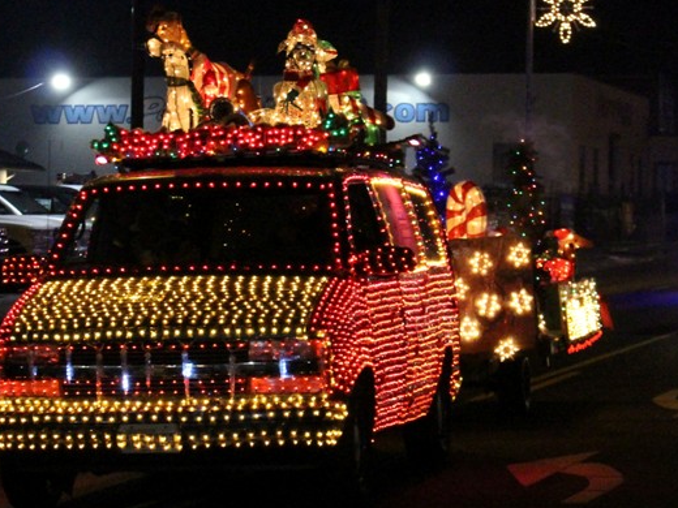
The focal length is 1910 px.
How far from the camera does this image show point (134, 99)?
25299mm

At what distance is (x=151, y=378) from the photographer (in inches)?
401

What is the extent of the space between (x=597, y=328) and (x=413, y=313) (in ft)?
20.3

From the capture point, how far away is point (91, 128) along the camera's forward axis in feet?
233

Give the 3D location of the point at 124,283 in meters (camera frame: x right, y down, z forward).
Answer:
(-1.22, 0.17, 10.92)

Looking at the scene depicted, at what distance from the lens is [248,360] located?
10.1 m

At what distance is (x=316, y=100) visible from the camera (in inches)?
598

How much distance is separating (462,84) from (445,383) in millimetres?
55717

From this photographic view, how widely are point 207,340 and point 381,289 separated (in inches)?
60.1

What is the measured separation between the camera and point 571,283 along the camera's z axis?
16598mm

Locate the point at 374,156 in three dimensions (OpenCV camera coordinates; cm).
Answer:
(23, -63, 1242)

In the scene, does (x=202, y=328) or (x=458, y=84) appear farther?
(x=458, y=84)

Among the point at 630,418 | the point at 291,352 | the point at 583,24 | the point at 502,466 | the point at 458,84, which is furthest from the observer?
the point at 458,84

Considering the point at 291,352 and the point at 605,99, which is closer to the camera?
the point at 291,352

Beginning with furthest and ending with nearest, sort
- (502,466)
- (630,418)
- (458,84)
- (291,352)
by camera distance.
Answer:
(458,84) → (630,418) → (502,466) → (291,352)

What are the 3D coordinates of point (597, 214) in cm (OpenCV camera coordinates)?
(829, -127, 6084)

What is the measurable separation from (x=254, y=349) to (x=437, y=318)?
8.62 feet

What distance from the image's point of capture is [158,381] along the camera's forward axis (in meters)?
10.2

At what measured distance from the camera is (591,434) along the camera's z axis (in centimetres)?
1417

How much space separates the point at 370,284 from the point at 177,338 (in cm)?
145

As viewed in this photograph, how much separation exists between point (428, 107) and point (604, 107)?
8766mm

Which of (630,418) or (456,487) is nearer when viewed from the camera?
(456,487)

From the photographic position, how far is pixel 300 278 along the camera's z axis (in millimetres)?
10738
